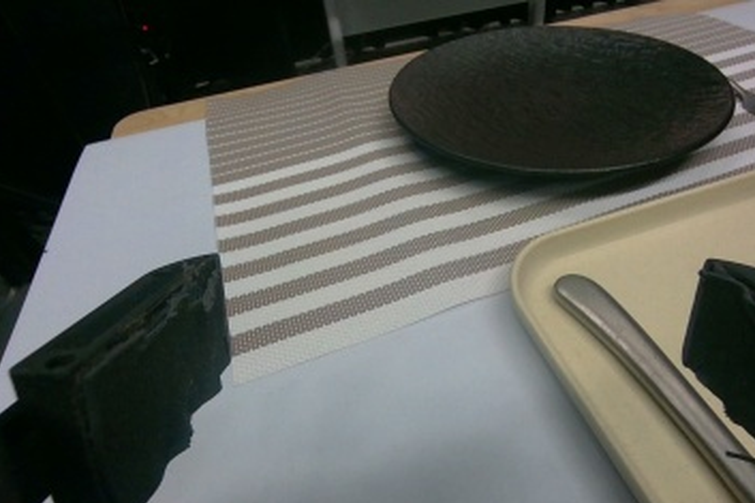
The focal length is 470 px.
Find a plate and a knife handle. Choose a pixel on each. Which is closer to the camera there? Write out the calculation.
Plate: at (563, 95), depth ≈ 31.5 cm
Knife handle: at (644, 362), depth ≈ 16.5 cm
Comparison: 16.5 < 31.5
Answer: knife handle
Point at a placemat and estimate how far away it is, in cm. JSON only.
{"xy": [324, 215], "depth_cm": 25.4}
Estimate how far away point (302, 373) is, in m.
0.182
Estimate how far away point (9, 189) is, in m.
1.069
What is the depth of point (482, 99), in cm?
31.7
